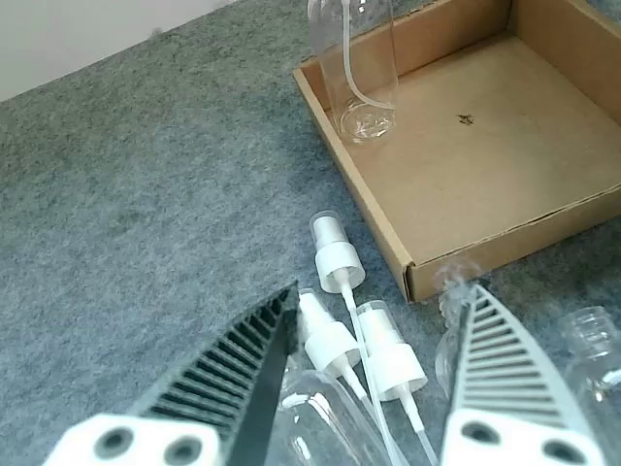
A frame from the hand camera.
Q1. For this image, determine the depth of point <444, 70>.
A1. 28.8 centimeters.

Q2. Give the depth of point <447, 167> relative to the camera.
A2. 25.0 centimeters.

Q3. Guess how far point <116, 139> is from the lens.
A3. 33.7 centimeters.

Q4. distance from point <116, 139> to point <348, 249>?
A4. 21.9 centimeters.

